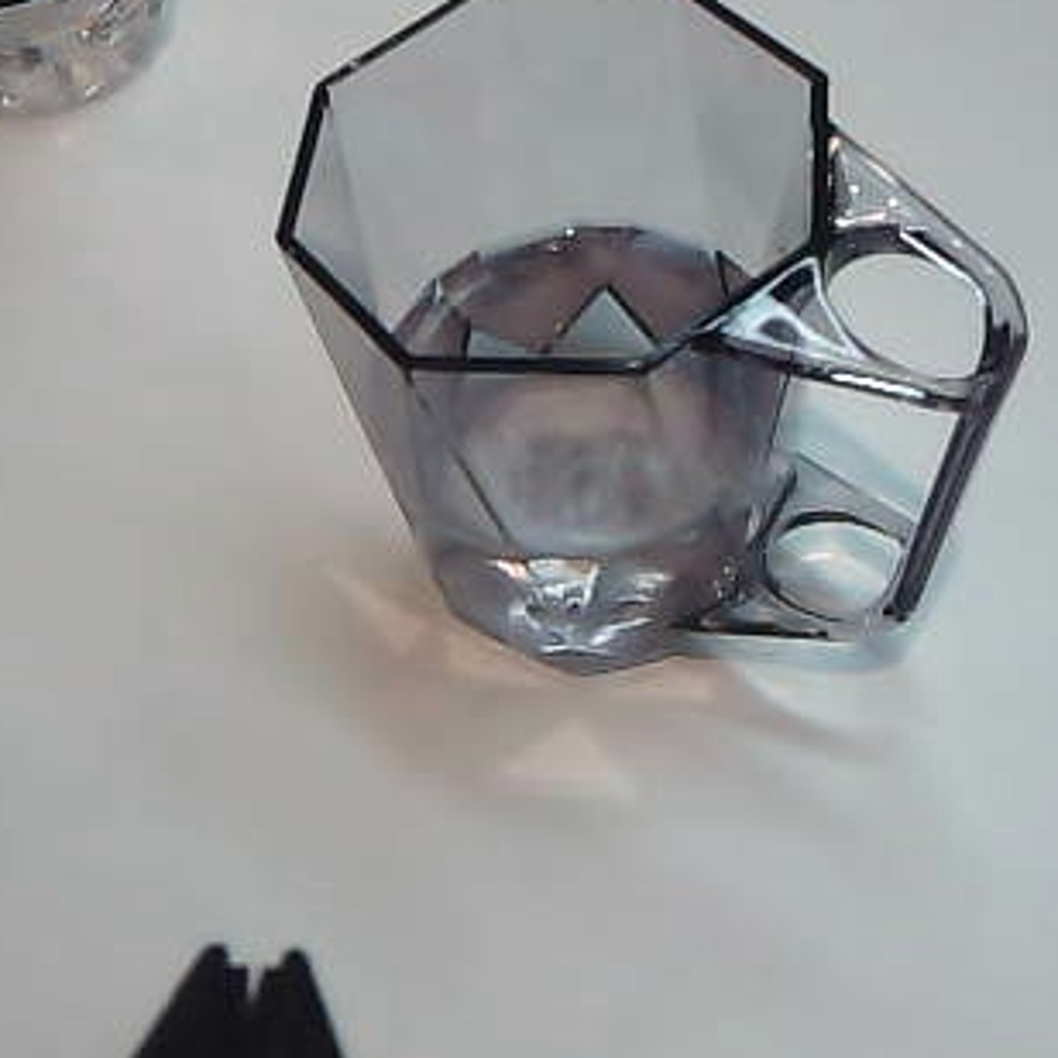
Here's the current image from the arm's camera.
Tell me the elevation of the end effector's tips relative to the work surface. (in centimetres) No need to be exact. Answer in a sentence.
The tool tip's height over the work surface is 16 cm.
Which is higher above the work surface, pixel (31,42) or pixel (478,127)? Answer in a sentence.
The one that's higher is pixel (478,127).
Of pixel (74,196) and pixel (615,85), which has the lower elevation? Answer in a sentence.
Of pixel (74,196) and pixel (615,85), pixel (74,196) is lower.
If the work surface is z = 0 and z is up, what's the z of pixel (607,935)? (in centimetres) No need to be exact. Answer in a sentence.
Relative to the work surface, the height of pixel (607,935) is 0 cm.
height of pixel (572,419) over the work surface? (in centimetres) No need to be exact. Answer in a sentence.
Pixel (572,419) is 9 cm above the work surface.
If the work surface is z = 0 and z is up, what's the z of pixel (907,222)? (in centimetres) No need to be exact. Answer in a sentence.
Measured up from the work surface, pixel (907,222) is at 10 cm.
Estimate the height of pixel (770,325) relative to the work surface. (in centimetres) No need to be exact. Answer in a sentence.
Relative to the work surface, the height of pixel (770,325) is 10 cm.
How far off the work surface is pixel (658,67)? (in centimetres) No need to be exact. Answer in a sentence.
Relative to the work surface, the height of pixel (658,67) is 9 cm.
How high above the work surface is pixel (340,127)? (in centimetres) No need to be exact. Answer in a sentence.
Measured up from the work surface, pixel (340,127) is at 10 cm.
